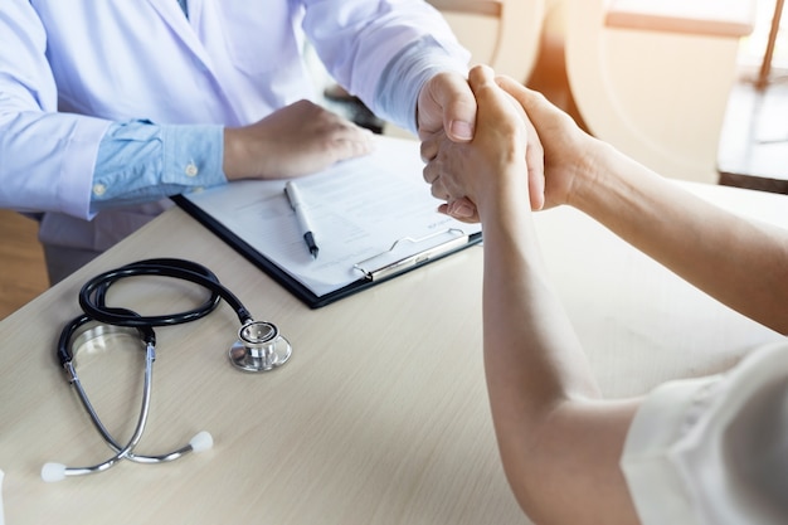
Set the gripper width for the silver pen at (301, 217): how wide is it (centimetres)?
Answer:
1.0 centimeters
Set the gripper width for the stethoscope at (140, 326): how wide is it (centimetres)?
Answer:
16.9 centimeters
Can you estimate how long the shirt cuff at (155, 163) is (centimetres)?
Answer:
13.7 centimeters
